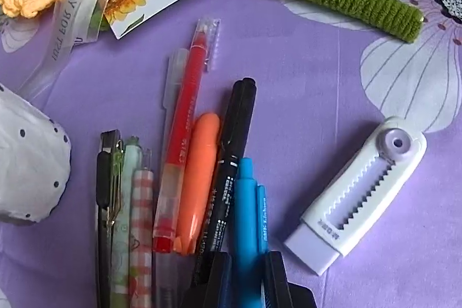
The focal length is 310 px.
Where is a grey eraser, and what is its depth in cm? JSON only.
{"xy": [315, 253], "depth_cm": 11.5}
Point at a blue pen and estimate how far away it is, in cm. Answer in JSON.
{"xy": [247, 271], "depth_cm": 11.9}
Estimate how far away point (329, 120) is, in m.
0.146
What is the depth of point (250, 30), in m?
0.175
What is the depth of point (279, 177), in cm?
14.0
